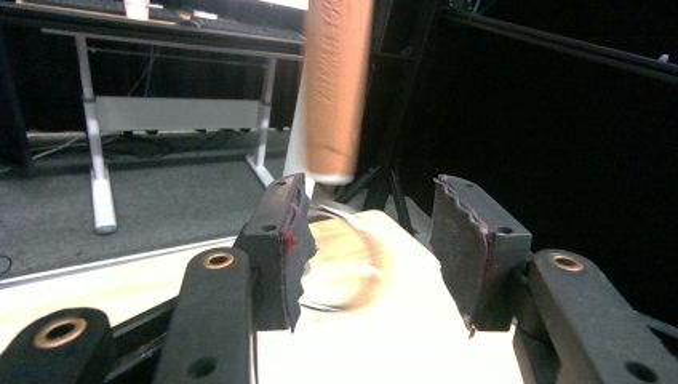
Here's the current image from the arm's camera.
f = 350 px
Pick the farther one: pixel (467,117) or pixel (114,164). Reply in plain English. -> That's pixel (114,164).
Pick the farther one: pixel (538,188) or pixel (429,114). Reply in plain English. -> That's pixel (429,114).
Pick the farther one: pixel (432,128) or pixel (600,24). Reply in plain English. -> That's pixel (432,128).
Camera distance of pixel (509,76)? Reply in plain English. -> That's 1.18 m.
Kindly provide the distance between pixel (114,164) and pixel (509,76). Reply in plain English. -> roughly 1.73 m
